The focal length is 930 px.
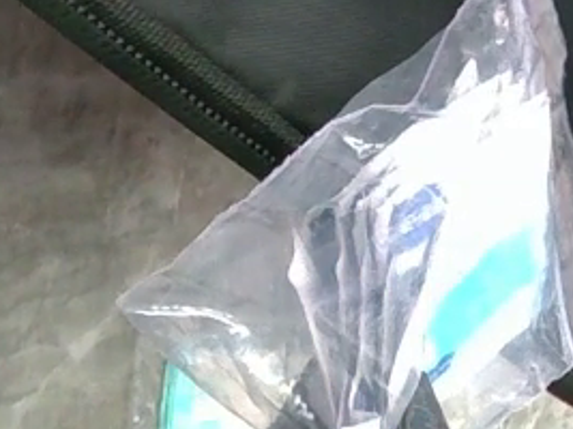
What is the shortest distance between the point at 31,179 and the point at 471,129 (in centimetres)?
14.5

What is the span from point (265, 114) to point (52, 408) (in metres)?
0.137

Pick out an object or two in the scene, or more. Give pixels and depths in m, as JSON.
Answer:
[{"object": "bag", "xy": [432, 269], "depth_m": 0.134}]

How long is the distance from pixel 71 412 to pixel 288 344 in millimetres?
165

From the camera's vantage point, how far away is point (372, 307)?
0.124m

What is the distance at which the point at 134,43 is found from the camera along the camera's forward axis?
0.494 ft

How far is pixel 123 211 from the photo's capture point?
0.277 m

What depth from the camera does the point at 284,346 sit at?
11.9cm

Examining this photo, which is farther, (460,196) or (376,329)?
(460,196)

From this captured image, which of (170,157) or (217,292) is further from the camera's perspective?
(170,157)

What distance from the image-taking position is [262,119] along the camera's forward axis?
0.163m

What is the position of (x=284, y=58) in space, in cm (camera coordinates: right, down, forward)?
(0.0, -2.8, 17.2)

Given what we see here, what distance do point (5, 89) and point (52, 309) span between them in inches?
2.36

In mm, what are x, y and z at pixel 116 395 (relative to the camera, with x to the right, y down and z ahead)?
(-48, 53, 278)

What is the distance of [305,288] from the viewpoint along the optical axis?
0.124 m

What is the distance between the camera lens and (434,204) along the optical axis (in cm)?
13.9

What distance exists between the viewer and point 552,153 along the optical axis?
0.162m
